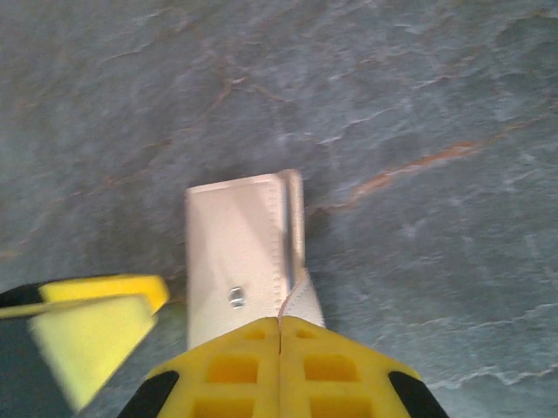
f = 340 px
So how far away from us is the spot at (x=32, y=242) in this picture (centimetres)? Approximately 30.1 cm.
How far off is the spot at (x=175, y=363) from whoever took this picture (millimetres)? 67 mm.
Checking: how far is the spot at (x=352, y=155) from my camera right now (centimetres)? The camera is 15.8 cm from the spot at (x=352, y=155).
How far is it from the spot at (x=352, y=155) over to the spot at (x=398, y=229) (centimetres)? That's roughly 4.0 cm.
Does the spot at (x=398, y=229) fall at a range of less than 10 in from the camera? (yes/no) yes
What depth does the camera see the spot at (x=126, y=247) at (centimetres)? I'd estimate 23.4 cm.
